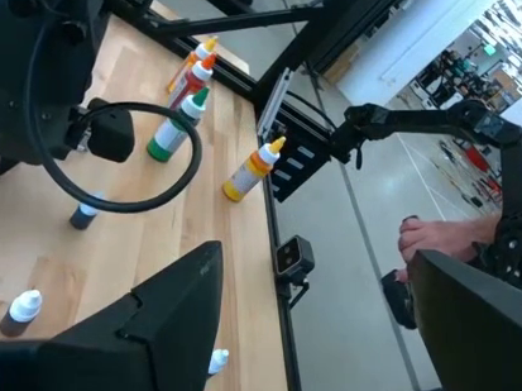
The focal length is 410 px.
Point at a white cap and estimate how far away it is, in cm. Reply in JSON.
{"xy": [24, 308], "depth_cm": 27.8}
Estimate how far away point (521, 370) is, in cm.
6.4
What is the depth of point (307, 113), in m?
0.90
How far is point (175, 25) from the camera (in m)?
0.71
